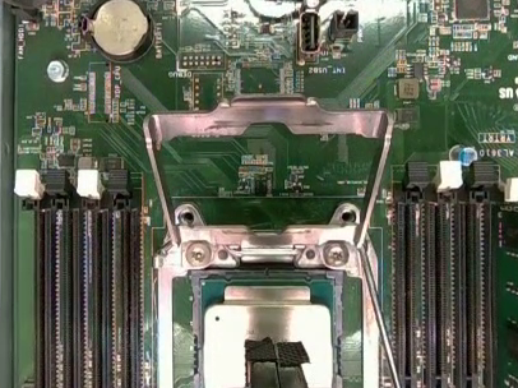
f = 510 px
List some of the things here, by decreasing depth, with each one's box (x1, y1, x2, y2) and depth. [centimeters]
1. silver screw: [46, 60, 69, 83]; 17.9 cm
2. silver screw: [185, 241, 212, 267]; 17.1 cm
3. silver screw: [324, 243, 348, 267]; 17.0 cm

